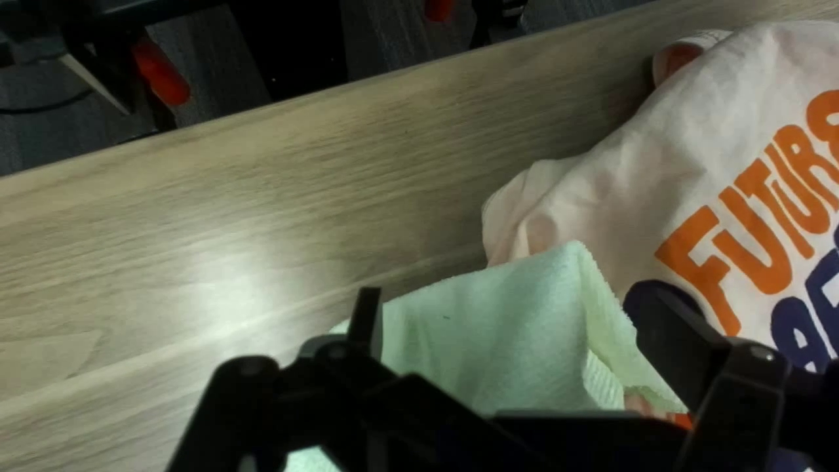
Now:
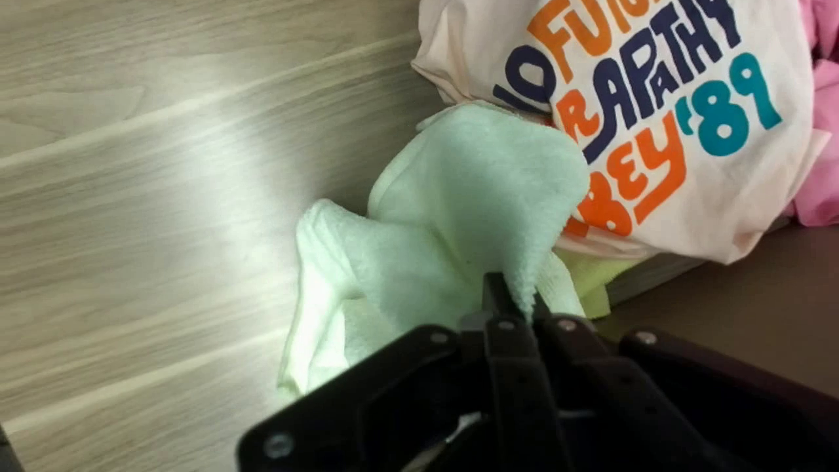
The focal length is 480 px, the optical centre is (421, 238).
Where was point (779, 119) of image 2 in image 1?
out of view
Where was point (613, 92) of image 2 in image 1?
[803, 345]
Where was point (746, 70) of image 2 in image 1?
out of view
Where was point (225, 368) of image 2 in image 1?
out of view
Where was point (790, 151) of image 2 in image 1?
out of view
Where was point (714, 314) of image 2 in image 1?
out of view
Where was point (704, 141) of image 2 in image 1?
out of view
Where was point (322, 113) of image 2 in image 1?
hidden
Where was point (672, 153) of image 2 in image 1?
out of view
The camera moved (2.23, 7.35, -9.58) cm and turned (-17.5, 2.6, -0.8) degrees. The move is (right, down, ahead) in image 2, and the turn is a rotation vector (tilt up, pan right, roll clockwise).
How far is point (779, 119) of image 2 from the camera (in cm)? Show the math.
Match in image 1: out of view, so can't triangulate
Depth by eye ~ 32.2 cm
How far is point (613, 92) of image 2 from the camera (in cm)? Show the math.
Match in image 1: (803, 345)
Lens distortion: small
With the camera's turn undone = (803, 345) rotated by (17.5, -2.6, 0.8) degrees = (761, 200)
Parallax in x = 761 - 613 = 148 px
Pixels from centre = 761 - 421 = 340 px
Depth = (focal length * move right - pixels from centre * move ahead) / parallax = (480 * 2.23 - 340 * (-9.58)) / 148 = (1070.4 - (-3257.2)) / 148 = 4327.6 / 148 = 29.2 cm
